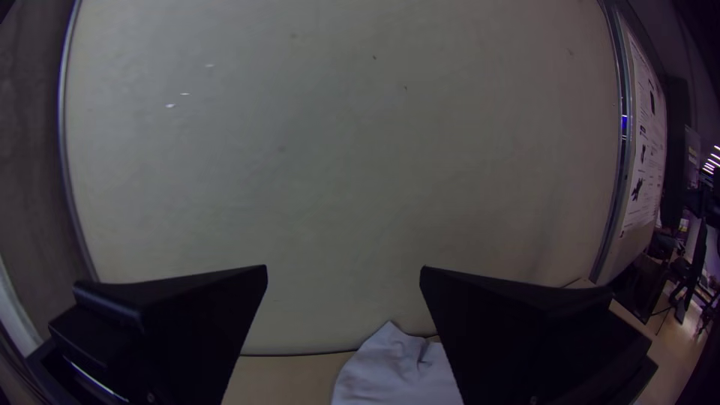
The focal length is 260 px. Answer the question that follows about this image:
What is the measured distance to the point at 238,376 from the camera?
38.0 centimetres

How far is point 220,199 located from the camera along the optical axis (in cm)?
36.0

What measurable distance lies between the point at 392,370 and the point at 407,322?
0.107 m

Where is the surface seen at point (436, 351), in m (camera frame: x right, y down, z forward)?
(0.196, 0.308, 0.459)

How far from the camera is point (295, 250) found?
0.404 m

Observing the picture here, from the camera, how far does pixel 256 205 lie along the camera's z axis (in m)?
0.373

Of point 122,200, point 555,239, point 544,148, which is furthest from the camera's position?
point 555,239

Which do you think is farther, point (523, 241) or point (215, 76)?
point (523, 241)

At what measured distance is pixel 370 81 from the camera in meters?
0.350

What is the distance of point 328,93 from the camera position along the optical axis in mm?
347

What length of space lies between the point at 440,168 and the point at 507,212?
0.195m

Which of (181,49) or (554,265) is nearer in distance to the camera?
(181,49)

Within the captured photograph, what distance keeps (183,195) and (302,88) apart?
0.241 m

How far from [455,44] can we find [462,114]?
0.416ft

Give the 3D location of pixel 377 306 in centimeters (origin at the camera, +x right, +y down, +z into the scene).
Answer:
(6.4, 19.0, 46.0)

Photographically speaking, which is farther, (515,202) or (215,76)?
(515,202)

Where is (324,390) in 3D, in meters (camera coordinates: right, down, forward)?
(-0.034, 0.328, 0.374)

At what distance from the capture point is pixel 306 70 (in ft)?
1.087

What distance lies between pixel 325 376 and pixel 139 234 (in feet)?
1.391

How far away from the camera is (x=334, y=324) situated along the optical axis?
1.503 ft

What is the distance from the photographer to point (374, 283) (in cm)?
44.4

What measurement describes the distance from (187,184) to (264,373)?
36.3 centimetres

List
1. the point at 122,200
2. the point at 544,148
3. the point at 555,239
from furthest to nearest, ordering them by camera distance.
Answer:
1. the point at 555,239
2. the point at 544,148
3. the point at 122,200
